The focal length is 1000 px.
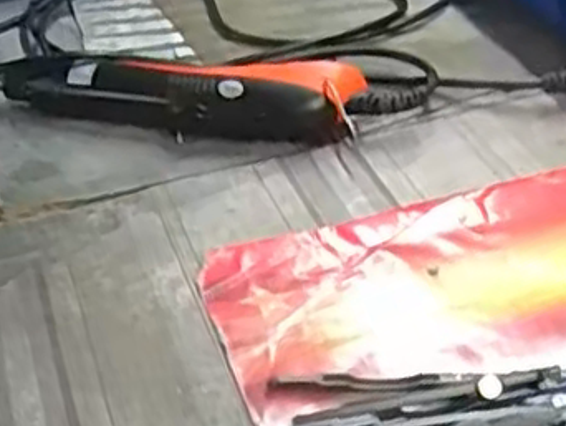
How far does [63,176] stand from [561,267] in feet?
0.83

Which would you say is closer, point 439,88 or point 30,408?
point 30,408

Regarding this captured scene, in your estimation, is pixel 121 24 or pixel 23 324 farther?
pixel 121 24

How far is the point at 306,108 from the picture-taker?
53.8 centimetres

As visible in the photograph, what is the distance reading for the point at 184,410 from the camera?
407 millimetres

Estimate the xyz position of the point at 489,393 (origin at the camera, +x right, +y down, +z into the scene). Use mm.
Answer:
(77, 68, 398)

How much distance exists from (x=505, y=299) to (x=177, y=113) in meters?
0.20

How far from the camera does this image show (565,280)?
462 mm

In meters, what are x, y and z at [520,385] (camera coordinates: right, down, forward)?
(0.089, 0.065, 0.402)

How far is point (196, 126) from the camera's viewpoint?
0.54 meters

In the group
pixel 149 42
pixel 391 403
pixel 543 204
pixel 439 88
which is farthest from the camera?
pixel 149 42

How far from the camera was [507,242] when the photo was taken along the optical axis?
48.4 centimetres

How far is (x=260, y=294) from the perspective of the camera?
460 mm

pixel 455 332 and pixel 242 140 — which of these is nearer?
pixel 455 332

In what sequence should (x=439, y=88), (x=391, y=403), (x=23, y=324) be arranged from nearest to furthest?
(x=391, y=403) < (x=23, y=324) < (x=439, y=88)

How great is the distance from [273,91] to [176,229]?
0.315 ft

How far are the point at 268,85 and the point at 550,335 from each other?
0.19 metres

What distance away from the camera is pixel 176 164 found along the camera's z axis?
541mm

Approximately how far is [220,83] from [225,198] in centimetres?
6.4

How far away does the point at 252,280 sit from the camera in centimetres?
46.6

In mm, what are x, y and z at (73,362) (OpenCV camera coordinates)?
(-91, 65, 431)

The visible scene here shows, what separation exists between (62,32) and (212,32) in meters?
0.11

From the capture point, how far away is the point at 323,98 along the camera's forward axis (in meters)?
0.53
